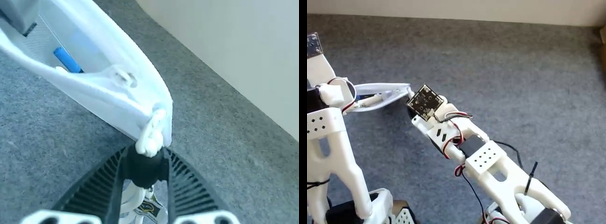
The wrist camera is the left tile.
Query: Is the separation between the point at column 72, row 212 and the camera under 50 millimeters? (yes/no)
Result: No.
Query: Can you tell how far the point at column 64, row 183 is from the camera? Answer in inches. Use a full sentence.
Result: From where the picture was taken, the point at column 64, row 183 is about 8.9 inches away.
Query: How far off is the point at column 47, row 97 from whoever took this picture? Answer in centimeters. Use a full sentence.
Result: The point at column 47, row 97 sits 29.3 centimeters from the camera.
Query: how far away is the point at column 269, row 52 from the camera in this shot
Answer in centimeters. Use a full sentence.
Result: Seen from the camera, the point at column 269, row 52 lies at a depth of 36.4 centimeters.
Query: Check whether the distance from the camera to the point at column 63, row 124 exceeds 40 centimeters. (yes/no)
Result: No.
